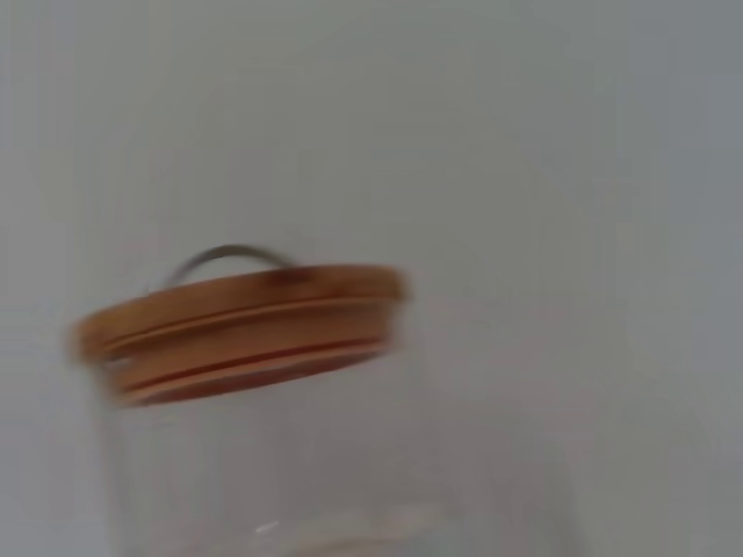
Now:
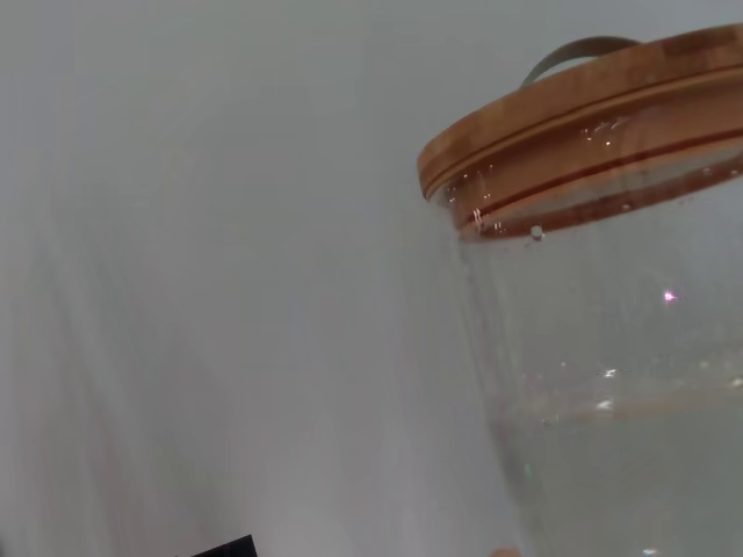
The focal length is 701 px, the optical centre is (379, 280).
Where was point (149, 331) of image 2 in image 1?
out of view
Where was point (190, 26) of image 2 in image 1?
out of view
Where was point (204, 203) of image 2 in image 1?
out of view
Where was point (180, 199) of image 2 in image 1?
out of view
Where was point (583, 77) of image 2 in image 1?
[187, 297]
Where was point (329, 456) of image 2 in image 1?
out of view
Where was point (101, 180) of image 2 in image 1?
out of view
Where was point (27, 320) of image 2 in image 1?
out of view
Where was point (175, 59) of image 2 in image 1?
out of view
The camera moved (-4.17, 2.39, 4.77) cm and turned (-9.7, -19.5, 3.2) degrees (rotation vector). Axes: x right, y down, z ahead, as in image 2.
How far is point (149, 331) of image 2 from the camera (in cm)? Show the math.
Match in image 1: out of view, so can't triangulate
Depth by eye: about 40.6 cm
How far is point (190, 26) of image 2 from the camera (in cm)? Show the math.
Match in image 1: out of view, so can't triangulate
Depth by eye: about 39.8 cm
